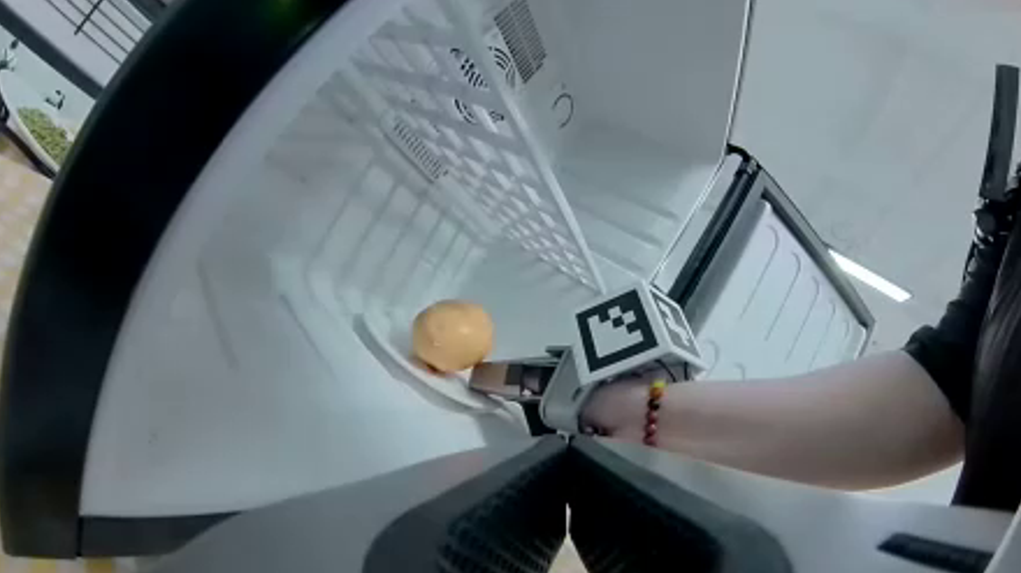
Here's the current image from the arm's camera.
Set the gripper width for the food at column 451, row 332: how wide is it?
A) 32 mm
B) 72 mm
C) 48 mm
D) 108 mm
B
